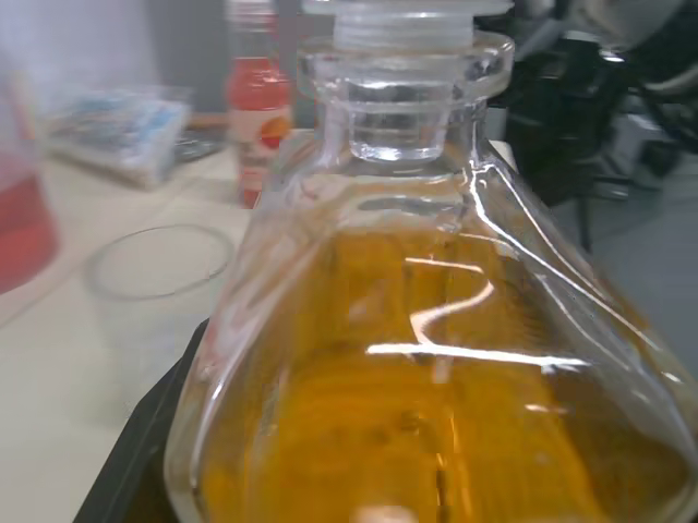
Q: depth from camera for the spot at pixel (94, 153)
[metres] Leave out the unit.
A: 0.510
Q: Between the spot at pixel (131, 143) and the spot at pixel (336, 421), which is further from where the shot was taken?
A: spot at pixel (131, 143)
Q: What depth would a depth sensor at the camera report for the spot at pixel (343, 435)? [metres] Leave out the unit.
A: 0.072
Q: How much distance separates the camera from the spot at pixel (360, 429)? [metres] Leave out the unit.
A: 0.073
Q: Find the depth of the spot at pixel (140, 457). [metres] Leave out the unit.
A: 0.060
